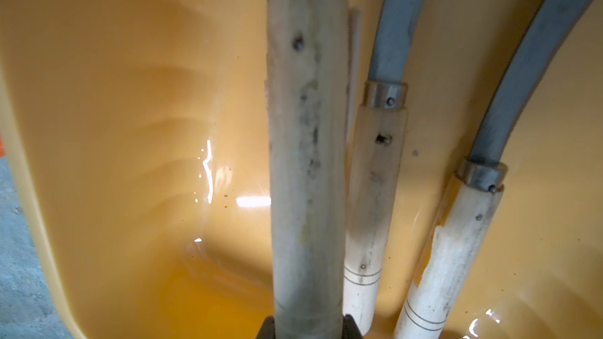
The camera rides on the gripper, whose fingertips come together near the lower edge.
How far does the wooden handle seen at (x=468, y=206) sit to either side of the jaws?
Answer:
Right by 72 mm.
Tell me the along-axis distance from the gripper's tips to the yellow tray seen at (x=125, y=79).
Answer:
24 mm.
Tool tip moves 15 mm along its heading. Still short of the wooden handle seen at (x=468, y=206) afterwards? Answer yes or no.
Answer:
Yes.
